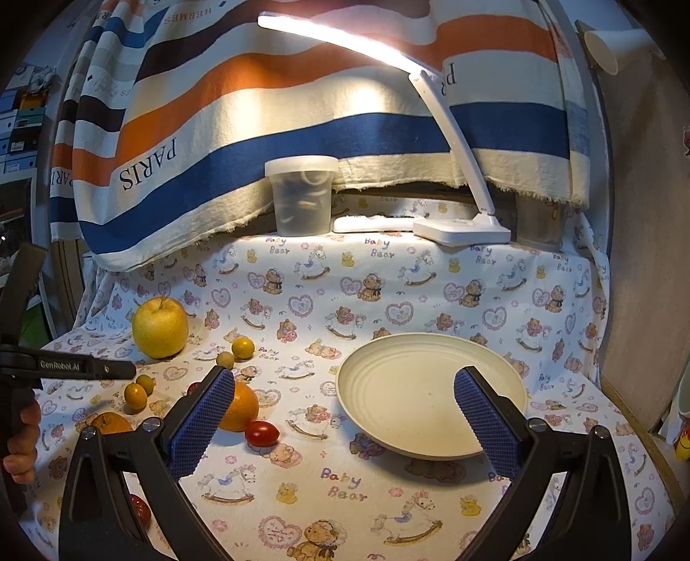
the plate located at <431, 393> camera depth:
9.7 in.
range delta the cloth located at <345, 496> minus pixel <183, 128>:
-5.2 in.
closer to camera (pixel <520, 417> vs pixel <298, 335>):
Pixel <520, 417>.
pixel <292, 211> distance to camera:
13.1 in.
